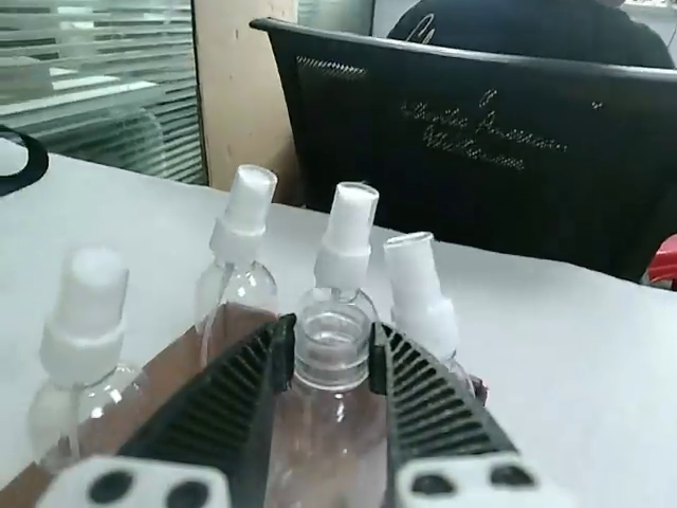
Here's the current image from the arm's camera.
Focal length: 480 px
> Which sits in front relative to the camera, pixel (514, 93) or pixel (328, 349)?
Pixel (328, 349) is in front.
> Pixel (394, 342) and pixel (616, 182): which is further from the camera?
pixel (616, 182)
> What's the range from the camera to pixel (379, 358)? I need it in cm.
I'd estimate 12.6 cm.
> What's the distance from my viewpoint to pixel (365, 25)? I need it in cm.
I'd estimate 195.4 cm.
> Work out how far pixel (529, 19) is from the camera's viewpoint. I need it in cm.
67.5 cm from the camera.
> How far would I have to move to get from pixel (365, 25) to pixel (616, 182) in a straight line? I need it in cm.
approx 173.6 cm
